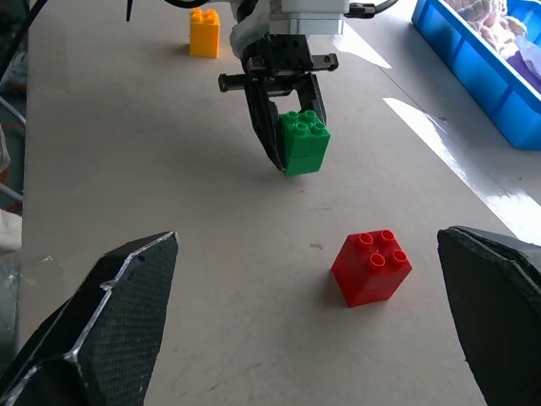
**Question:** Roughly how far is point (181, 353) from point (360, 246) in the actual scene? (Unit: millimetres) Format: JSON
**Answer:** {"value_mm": 113}

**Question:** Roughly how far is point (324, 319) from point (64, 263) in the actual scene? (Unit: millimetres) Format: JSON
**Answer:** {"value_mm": 155}

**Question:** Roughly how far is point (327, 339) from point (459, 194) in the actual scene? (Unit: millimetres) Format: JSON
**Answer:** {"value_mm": 189}

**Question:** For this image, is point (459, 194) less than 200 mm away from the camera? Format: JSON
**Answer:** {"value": false}

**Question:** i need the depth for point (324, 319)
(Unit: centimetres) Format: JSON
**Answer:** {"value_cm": 22.0}

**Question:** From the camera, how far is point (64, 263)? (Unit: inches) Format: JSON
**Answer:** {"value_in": 8.6}

